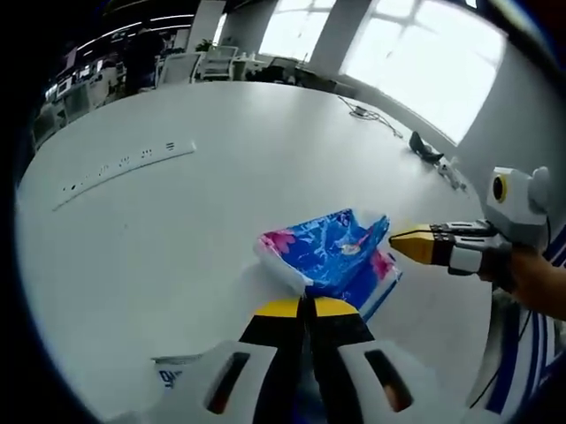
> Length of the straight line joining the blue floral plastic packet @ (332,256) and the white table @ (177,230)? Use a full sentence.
The 3D distance between the blue floral plastic packet @ (332,256) and the white table @ (177,230) comes to 14.8 cm.
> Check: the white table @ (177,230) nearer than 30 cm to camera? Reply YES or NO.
YES
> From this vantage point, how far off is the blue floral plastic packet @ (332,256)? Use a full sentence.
In this image, the depth of the blue floral plastic packet @ (332,256) is roughly 14.8 cm.
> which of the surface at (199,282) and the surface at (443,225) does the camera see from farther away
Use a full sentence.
In terms of distance to the camera, between the surface at (199,282) and the surface at (443,225) the larger belongs to the surface at (443,225).
